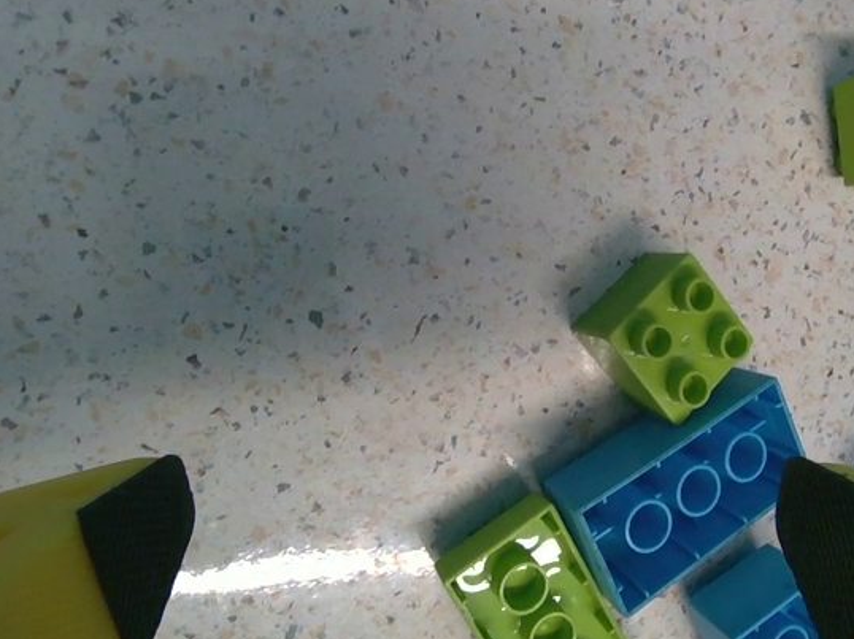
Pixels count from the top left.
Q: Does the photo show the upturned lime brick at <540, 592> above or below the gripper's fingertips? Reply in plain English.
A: In the photo, the upturned lime brick at <540, 592> is below the gripper's fingertips.
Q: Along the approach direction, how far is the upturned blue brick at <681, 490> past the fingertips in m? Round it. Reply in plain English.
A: Ignoring sideways offset, the upturned blue brick at <681, 490> is ahead of the fingertips along the gripper's pointing direction by 0.05 meters.
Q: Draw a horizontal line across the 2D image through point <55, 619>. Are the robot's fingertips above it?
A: Yes.
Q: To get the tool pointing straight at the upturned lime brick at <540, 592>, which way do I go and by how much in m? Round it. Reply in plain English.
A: Lining up the fingers on the upturned lime brick at <540, 592> means moving them 0.01 meters right and 0.07 meters down.
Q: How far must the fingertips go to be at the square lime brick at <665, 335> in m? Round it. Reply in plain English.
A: Measured at the fingertips, my distance to the square lime brick at <665, 335> is 0.07 meters.
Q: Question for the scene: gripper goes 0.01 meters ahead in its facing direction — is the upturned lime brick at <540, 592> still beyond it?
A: yes
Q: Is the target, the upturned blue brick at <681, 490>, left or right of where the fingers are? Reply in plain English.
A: Measured against the claw, the upturned blue brick at <681, 490> lies right.
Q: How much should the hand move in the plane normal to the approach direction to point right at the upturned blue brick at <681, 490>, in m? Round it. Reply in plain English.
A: To center the upturned blue brick at <681, 490> on the tool axis, the gripper moves 0.05 meters right and 0.05 meters down.
